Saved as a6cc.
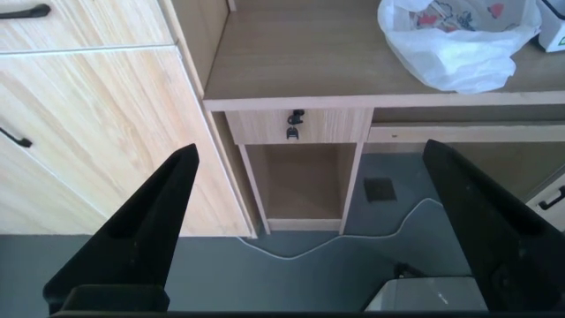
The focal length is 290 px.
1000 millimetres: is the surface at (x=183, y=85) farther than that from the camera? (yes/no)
no

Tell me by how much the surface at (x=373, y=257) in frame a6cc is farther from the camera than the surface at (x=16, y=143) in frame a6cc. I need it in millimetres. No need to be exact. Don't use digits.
three hundred seventy-six millimetres

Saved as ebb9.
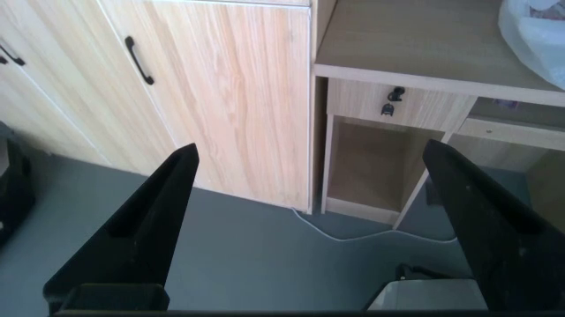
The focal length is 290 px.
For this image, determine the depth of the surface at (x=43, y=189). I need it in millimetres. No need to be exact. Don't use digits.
one thousand two hundred eighty-three millimetres

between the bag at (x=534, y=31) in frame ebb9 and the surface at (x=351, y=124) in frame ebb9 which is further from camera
the surface at (x=351, y=124) in frame ebb9

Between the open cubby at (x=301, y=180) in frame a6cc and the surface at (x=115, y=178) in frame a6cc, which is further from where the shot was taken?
the open cubby at (x=301, y=180) in frame a6cc

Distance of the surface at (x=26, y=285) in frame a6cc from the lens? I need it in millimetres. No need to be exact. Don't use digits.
one thousand forty-eight millimetres

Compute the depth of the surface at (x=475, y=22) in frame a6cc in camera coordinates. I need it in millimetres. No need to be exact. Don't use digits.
five hundred eighty-four millimetres

